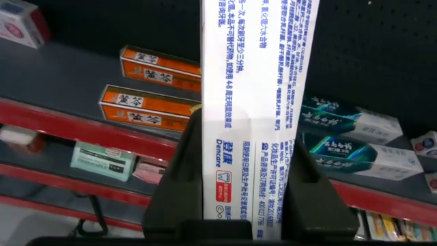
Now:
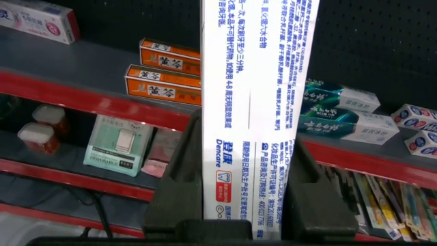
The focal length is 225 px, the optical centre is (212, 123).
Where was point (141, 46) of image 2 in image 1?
[121, 58]
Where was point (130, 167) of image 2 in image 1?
[121, 171]
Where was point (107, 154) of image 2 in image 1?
[96, 157]
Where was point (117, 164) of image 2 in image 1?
[106, 168]
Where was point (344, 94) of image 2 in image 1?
[361, 120]
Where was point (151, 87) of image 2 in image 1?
[132, 114]
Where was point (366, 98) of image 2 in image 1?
[387, 125]
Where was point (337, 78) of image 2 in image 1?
[353, 87]
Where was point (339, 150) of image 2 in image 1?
[349, 189]
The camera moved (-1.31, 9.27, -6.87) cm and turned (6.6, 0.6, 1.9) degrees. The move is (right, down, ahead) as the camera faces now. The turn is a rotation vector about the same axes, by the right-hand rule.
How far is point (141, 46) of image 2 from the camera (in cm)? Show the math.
Match in image 1: (121, 58)
Lens distortion: small
Corrected for the turn = (121, 58) rotated by (-6.6, -0.6, -1.9) degrees = (119, 88)
Disparity in y = 88 − 46 = 42 px
Pixels from centre = 88 − 123 = -35 px
Depth = (focal length × move down − pixels from centre × move ahead) / disparity = (225 × 9.27 − (-35) × (-6.87)) / 42 = (2085.75 − 240.45) / 42 = 1845.3 / 42 = 43.9 cm
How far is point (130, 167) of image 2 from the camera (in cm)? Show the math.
Match in image 1: (121, 171)
Lens distortion: small
Corrected for the turn = (121, 171) rotated by (-6.6, -0.6, -1.9) degrees = (117, 202)
Disparity in y = 202 − 167 = 35 px
Pixels from centre = 202 − 123 = 79 px
Depth = (focal length × move down − pixels from centre × move ahead) / disparity = (225 × 9.27 − 79 × (-6.87)) / 35 = (2085.75 − (-542.73)) / 35 = 2628.48 / 35 = 75.1 cm
